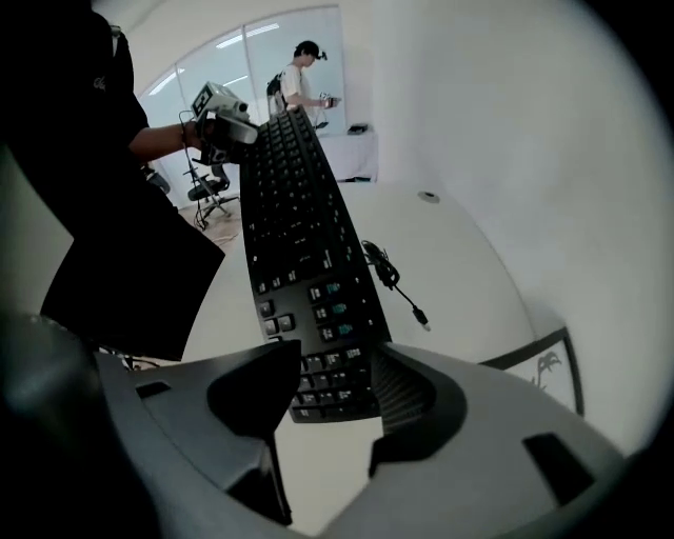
If I'm looking through this camera, how far away is pixel 237,295 (mm)?
229 millimeters

Of pixel 199,224 and pixel 399,314, which one is farther from the camera?
pixel 199,224

does the camera sit more than 360 millimeters from pixel 447,271
(yes/no)
no

Work out whether pixel 454,335 or pixel 454,175 is the more distant one.
pixel 454,175

Along the viewing direction, how far away is pixel 204,224 (mm)?
2015 millimeters

Can you measure pixel 199,224 to pixel 204,224 (mm)?
179 millimeters

